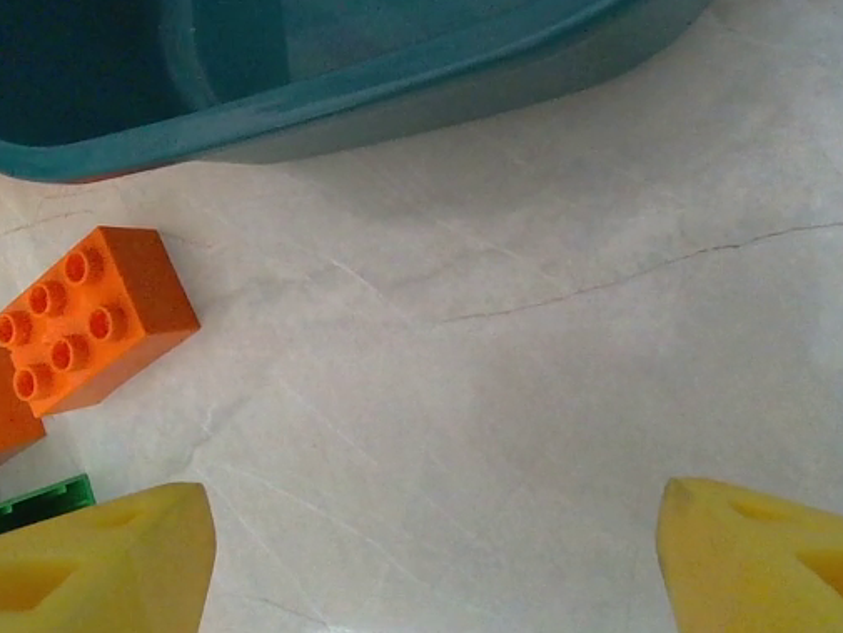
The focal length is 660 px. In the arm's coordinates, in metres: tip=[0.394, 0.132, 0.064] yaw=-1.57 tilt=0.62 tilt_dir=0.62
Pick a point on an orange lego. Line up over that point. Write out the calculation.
Orange lego: pixel (106, 311)
Where the gripper would land: (524, 438)
Gap right in the picture ≈ -0.097 m
Gap up in the picture ≈ 0.028 m
Picture right, in the arm's axes = (cos(yaw), sin(yaw)) = (cos(-1.57), sin(-1.57)) = (0.001, -1.000)
Picture up, in the arm's axes = (-sin(yaw), cos(yaw)) = (1.000, 0.001)
Move = gap right * picture right + gap up * picture up = -0.097 * (0.001, -1.000) + 0.028 * (1.000, 0.001) = (0.028, 0.097) m
Target = tip + move = (0.394, 0.132) + (0.028, 0.097) = (0.422, 0.229) m
Length of the move = sqrt(0.028^2 + 0.097^2) = 0.101 m
Already lined up (within 0.02 m)? 0.101 >= 0.02, so no
